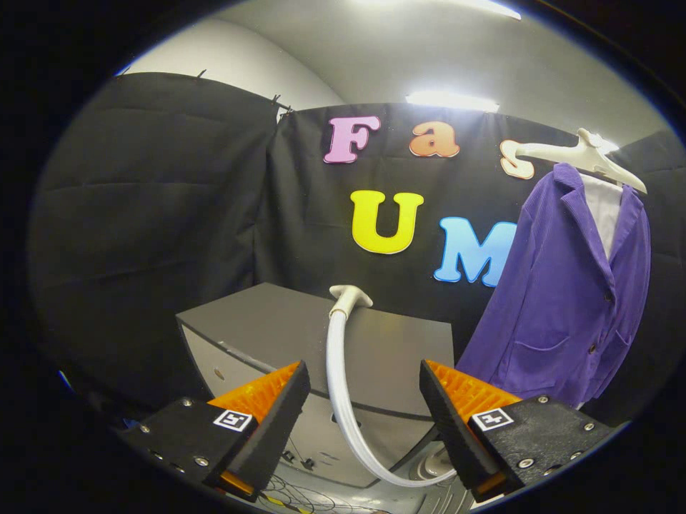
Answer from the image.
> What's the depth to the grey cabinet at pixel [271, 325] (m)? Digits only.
0.416
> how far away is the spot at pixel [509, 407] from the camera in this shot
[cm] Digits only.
5.8
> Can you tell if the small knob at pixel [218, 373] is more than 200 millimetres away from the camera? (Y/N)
Y
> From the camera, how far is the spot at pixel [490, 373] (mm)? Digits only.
333
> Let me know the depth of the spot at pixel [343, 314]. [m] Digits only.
0.378
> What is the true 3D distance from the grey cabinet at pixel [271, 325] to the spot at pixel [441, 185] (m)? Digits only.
0.859
